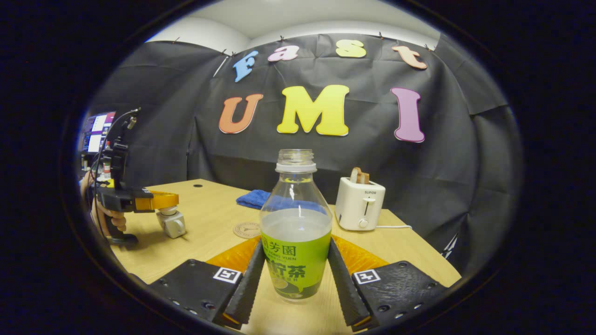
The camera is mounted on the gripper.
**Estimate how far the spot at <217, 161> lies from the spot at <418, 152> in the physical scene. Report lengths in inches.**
44.4 inches

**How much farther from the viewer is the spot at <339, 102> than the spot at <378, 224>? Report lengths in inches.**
6.9 inches

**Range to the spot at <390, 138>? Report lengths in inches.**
21.2 inches

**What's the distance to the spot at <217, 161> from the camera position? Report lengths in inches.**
34.8 inches

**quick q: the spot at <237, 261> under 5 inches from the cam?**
yes

